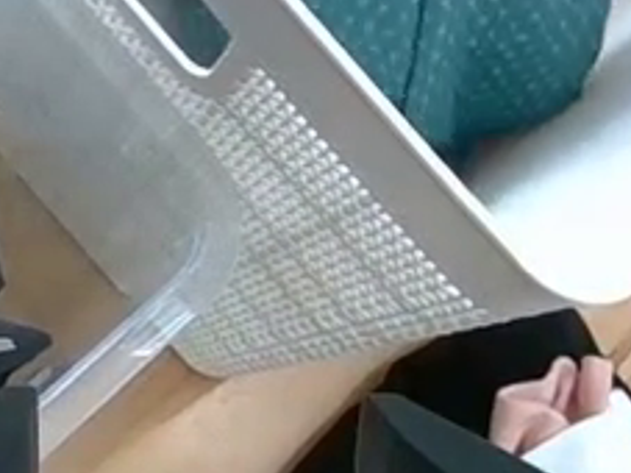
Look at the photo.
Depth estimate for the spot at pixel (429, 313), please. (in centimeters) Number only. 25.2
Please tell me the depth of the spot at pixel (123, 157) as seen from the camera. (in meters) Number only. 0.307
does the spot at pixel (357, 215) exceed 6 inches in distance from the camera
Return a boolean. True
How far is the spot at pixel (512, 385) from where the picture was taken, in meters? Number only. 0.389
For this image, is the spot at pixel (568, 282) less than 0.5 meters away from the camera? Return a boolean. True
